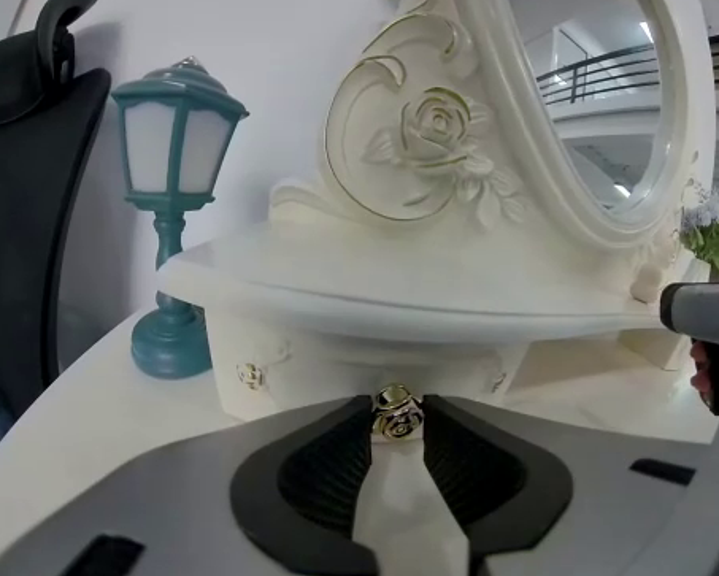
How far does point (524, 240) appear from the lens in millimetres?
211

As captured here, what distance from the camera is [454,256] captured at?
0.210 m

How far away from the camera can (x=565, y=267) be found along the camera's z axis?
226mm

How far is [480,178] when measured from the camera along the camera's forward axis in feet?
0.601

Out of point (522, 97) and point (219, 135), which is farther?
point (522, 97)

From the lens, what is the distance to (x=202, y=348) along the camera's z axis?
0.157 meters

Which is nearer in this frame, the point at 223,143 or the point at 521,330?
the point at 521,330

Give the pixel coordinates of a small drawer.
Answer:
[326, 364]

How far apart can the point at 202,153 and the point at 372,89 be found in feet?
0.421

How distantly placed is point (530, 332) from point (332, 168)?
0.548ft

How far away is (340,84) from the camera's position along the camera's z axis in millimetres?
145

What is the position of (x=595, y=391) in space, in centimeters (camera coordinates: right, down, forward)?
(23.9, 11.4, 16.7)

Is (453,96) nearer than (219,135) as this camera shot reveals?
No

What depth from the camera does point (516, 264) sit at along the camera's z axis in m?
0.220

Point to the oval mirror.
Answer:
[588,57]

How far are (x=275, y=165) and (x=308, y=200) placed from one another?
2.43 inches

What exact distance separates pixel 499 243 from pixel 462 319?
0.171 m

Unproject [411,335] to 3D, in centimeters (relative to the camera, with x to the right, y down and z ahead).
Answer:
(1.9, 1.8, 8.5)

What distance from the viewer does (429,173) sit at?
6.85 inches
